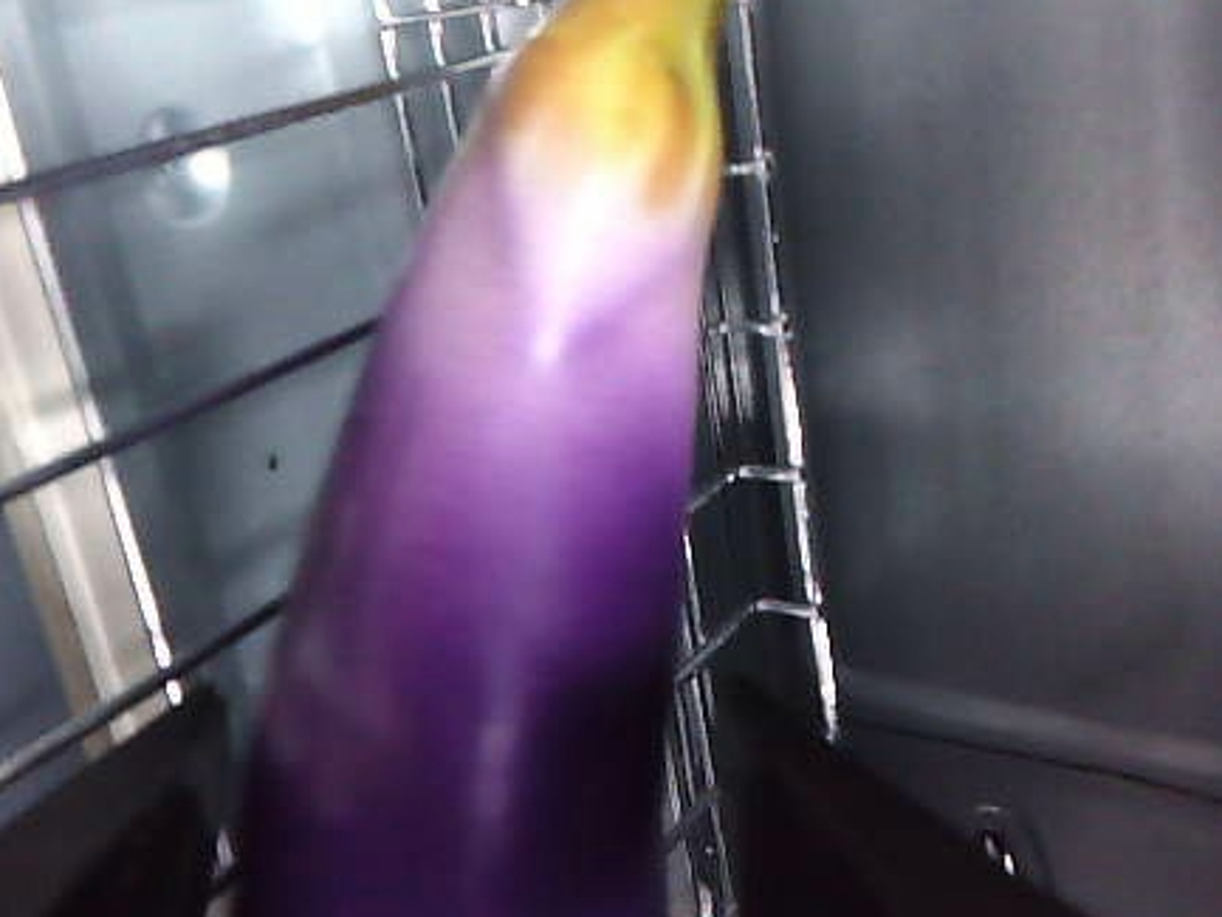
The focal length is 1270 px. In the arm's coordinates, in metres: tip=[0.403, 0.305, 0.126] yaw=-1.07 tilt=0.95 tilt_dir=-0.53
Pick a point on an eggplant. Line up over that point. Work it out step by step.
Eggplant: pixel (503, 593)
Where the gripper would land: (478, 724)
Error right in the image ≈ -0.018 m
Error up in the image ≈ 0.015 m
Image right, in the arm's axes = (cos(yaw), sin(yaw)) = (cos(-1.07), sin(-1.07)) = (0.480, -0.877)
Image up, in the arm's axes = (-sin(yaw), cos(yaw)) = (0.877, 0.480)
Move = error right · image right + error up · image up = -0.018 · (0.480, -0.877) + 0.015 · (0.877, 0.480) = (0.005, 0.023) m
Target = tip + move = (0.403, 0.305) + (0.005, 0.023) = (0.408, 0.328) m
Distance to move = √(0.005² + 0.023²) = 0.024 m
Lined up before the move (within 0.02 m)? 0.024 ≥ 0.02, so no
